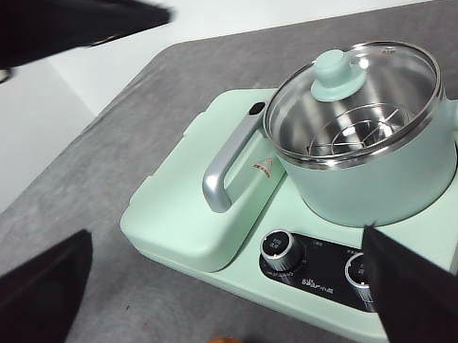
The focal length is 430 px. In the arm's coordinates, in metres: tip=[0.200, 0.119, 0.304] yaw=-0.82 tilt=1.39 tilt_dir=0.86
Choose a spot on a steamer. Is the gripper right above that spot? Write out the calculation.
Steamer: pixel (371, 165)
Where the gripper would land: below the picture
Gap right in the picture ≈ 0.047 m
Gap up in the picture ≈ 0.179 m
Picture right, in the arm's axes = (cos(yaw), sin(yaw)) = (cos(-0.82), sin(-0.82)) = (0.682, -0.731)
Picture up, in the arm's axes = (-sin(yaw), cos(yaw)) = (0.731, 0.682)
Move = gap right · picture right + gap up · picture up = 0.047 · (0.682, -0.731) + 0.179 · (0.731, 0.682) = (0.163, 0.088) m
New position = tip + move = (0.200, 0.119) + (0.163, 0.088) = (0.363, 0.207) m
Distance to move = √(0.163² + 0.088²) = 0.185 m
Lined up (within 0.02 m)? 0.185 ≥ 0.02, so no
